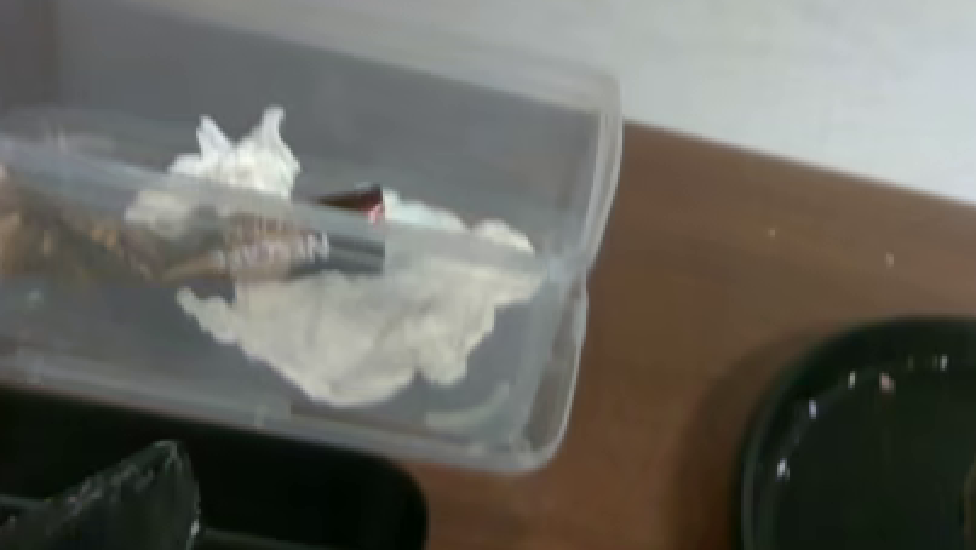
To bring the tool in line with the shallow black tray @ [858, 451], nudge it right.
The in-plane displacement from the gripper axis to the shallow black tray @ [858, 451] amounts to 12.2 cm to the right and 18.3 cm down.
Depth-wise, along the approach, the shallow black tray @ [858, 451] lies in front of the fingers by 19.7 cm.
